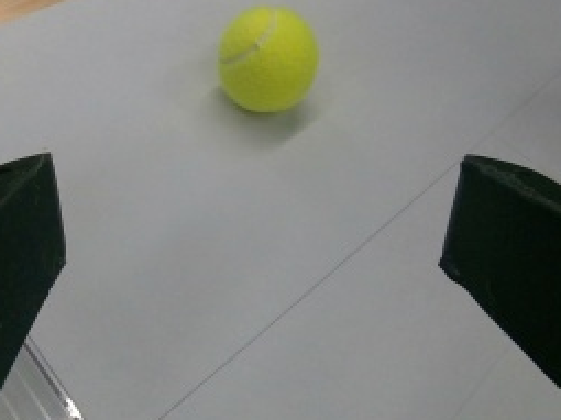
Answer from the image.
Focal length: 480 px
**Question:** Which is nearer to the camera, would you say: point (80, 361) or point (487, 322)?
**Answer:** Point (80, 361)

**Question:** Which of the ball at (267, 58) and point (256, 399) is at the front, depth-wise?
**Answer:** Point (256, 399)

**Question:** please estimate depth for point (196, 357)
I need it in meters.
**Answer:** 0.226 m

**Question:** Which one's further back, point (368, 282) or point (84, 324)?
**Answer:** Point (368, 282)

**Question:** I'd like the distance from the camera to point (467, 82). I need it in meters.
**Answer:** 0.407 m

**Question:** Find the distance between point (368, 282) and the ball at (267, 58). I need it in meters.
**Answer:** 0.144 m

